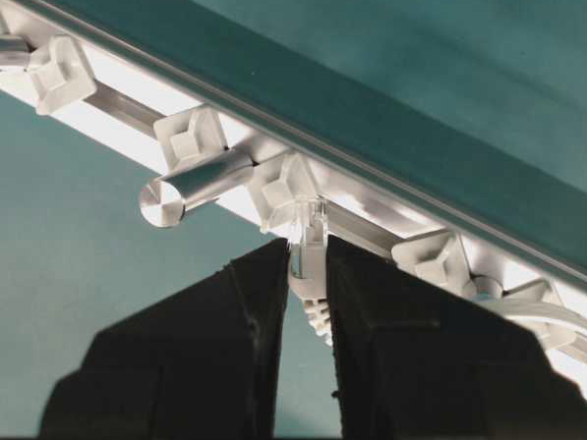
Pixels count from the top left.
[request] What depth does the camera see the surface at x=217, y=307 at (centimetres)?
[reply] about 9.5 centimetres
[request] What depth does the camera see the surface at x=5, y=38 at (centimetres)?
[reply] about 19.9 centimetres
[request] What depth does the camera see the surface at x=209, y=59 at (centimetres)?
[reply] about 22.6 centimetres
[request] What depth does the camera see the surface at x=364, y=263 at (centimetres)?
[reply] about 12.2 centimetres
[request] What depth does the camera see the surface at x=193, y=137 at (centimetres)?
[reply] about 19.4 centimetres
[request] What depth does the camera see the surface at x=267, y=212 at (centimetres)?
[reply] about 19.6 centimetres
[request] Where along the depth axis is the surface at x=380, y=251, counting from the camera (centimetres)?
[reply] about 19.5 centimetres
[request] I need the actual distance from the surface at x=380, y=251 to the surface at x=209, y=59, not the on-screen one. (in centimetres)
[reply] about 9.2 centimetres
